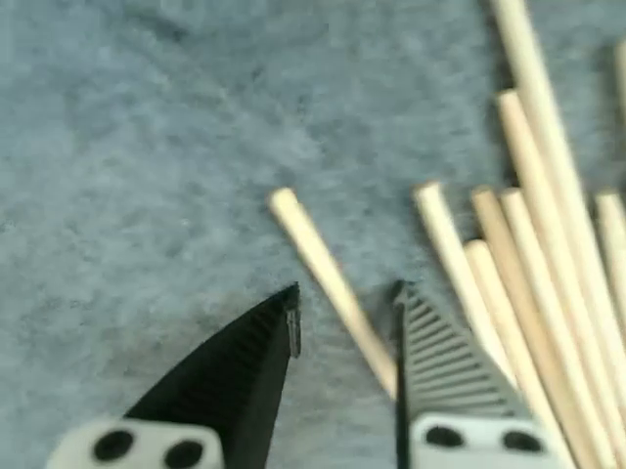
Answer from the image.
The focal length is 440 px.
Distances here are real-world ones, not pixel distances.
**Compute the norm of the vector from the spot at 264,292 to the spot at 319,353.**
approx. 24 millimeters

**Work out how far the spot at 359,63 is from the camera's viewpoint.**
approx. 89 millimeters

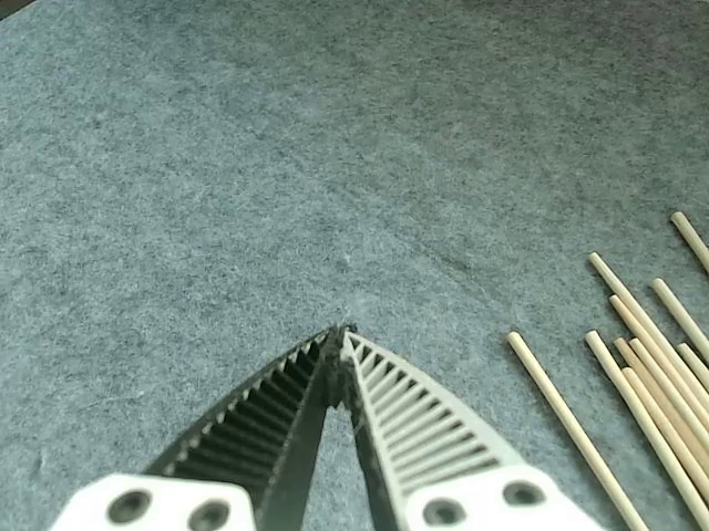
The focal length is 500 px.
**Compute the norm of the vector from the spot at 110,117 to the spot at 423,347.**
approx. 224 millimeters

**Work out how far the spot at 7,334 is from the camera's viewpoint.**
approx. 227 millimeters

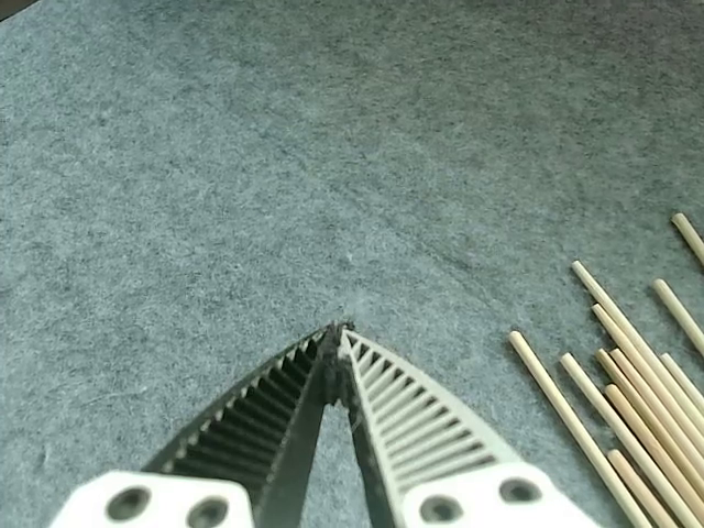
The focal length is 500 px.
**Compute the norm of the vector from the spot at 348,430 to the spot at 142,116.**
approx. 217 millimeters

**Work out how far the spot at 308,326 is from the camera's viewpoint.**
approx. 231 millimeters

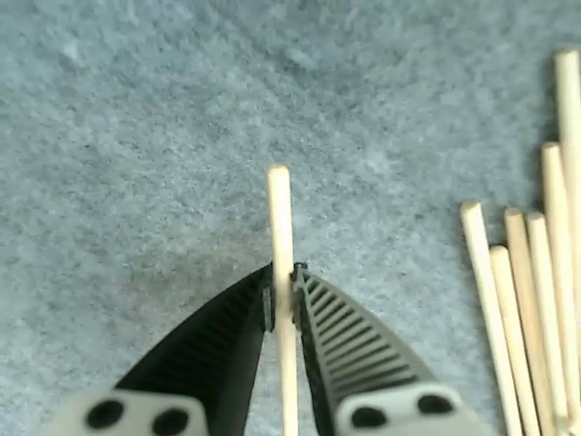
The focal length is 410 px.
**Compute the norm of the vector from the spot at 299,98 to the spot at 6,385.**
approx. 207 millimeters

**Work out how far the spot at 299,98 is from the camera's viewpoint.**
approx. 110 millimeters

